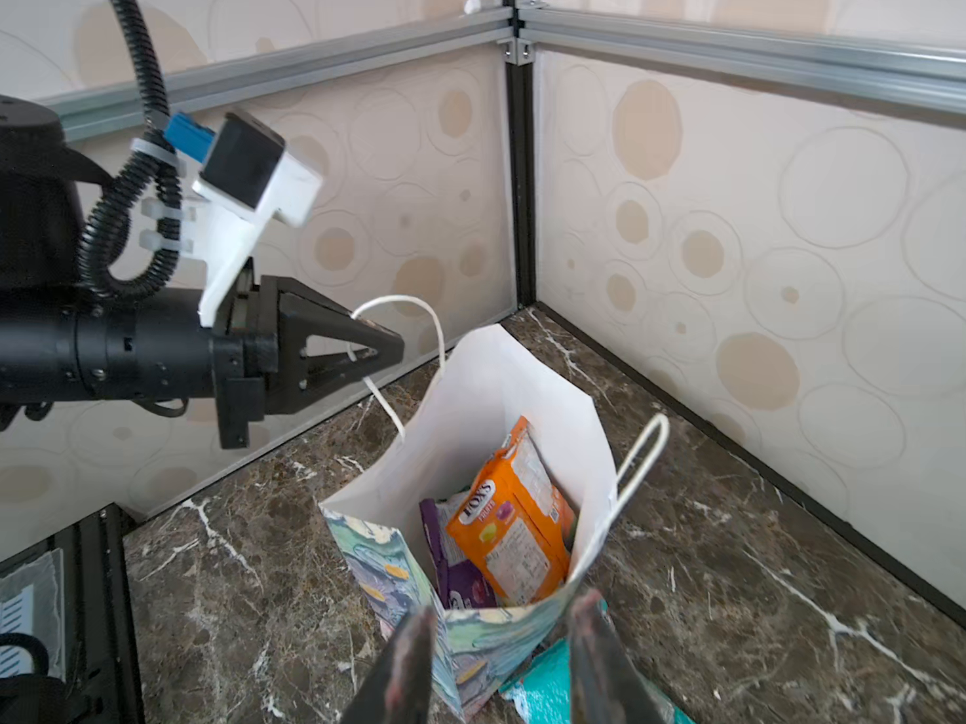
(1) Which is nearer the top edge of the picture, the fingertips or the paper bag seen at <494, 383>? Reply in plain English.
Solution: The paper bag seen at <494, 383> is nearer the top of the picture than the fingertips.
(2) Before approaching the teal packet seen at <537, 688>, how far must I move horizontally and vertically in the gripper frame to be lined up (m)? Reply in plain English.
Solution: The in-plane displacement from the gripper axis to the teal packet seen at <537, 688> amounts to 0.034 meters to the right and 0.330 meters down.
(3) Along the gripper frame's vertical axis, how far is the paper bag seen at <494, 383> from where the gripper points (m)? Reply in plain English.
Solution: The up/down move of the end effector in its own frame that lines it up with the paper bag seen at <494, 383> is 0.105 meters down.
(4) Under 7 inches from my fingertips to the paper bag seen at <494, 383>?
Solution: no
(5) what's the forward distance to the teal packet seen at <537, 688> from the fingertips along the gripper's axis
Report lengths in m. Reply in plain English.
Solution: Depth-wise, along the approach, the teal packet seen at <537, 688> lies in front of the fingers by 0.179 meters.
